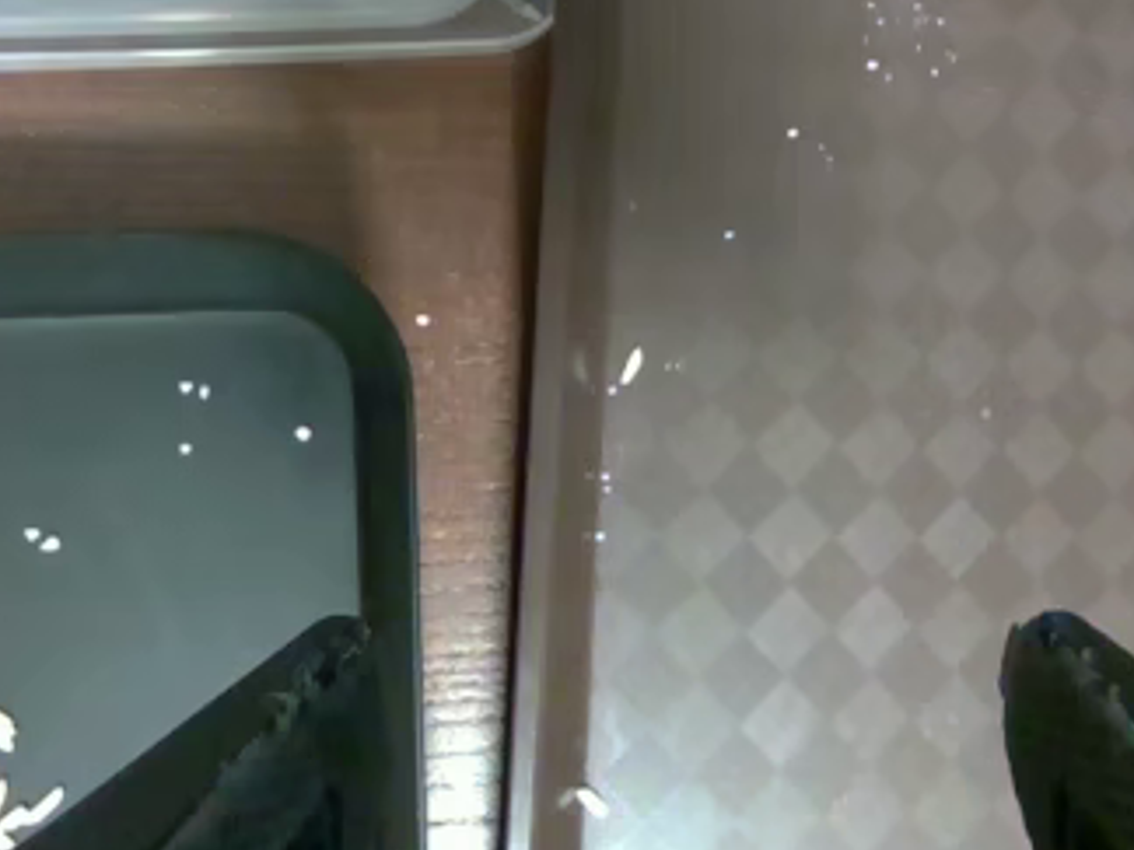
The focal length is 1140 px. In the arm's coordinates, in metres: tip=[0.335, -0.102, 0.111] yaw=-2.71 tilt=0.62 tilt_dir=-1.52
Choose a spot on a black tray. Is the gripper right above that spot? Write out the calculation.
Black tray: at (15, 421)
Spot straight below the gripper: (515, 521)
Error right in the picture ≈ -0.085 m
Error up in the picture ≈ 0.017 m
Picture right, in the arm's axes = (cos(yaw), sin(yaw)) = (cos(-2.71), sin(-2.71)) = (-0.908, -0.418)
Picture up, in the arm's axes = (-sin(yaw), cos(yaw)) = (0.418, -0.908)
Move = error right × picture right + error up × picture up = -0.085 × (-0.908, -0.418) + 0.017 × (0.418, -0.908) = (0.084, 0.020) m
Target = tip + move = (0.335, -0.102) + (0.084, 0.020) = (0.419, -0.082) m
Distance to move = √(0.084² + 0.020²) = 0.086 m
Lined up (within 0.02 m)? 0.086 ≥ 0.02, so no
